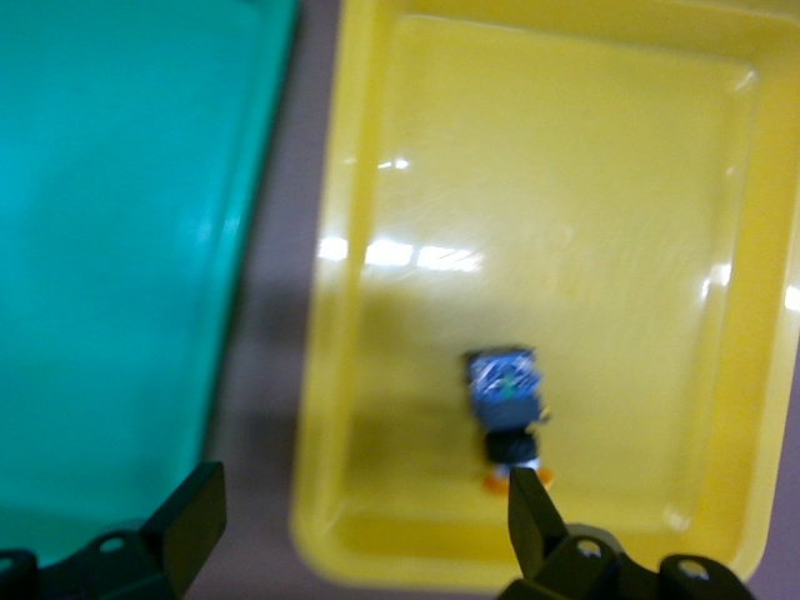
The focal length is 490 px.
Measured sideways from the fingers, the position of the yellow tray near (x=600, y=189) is 5 in to the right.
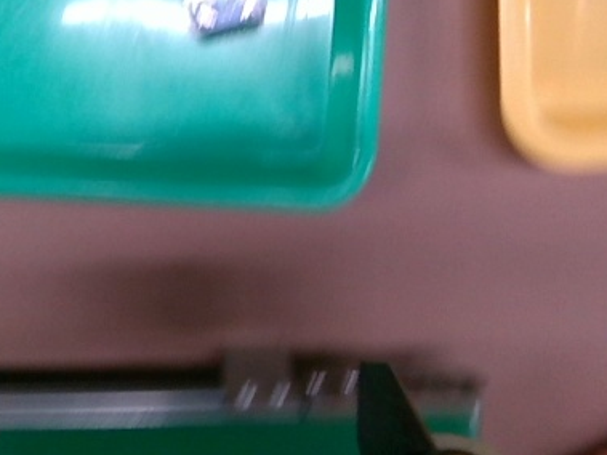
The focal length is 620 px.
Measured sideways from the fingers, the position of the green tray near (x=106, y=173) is 2 in to the left.
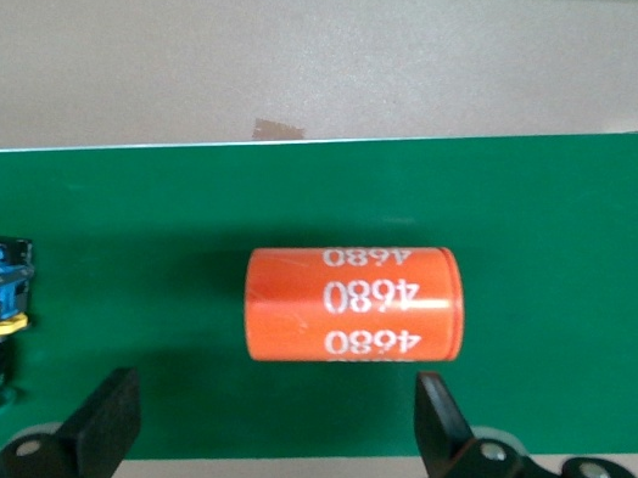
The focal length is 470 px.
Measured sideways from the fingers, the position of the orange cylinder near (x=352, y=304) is 1 in to the right.
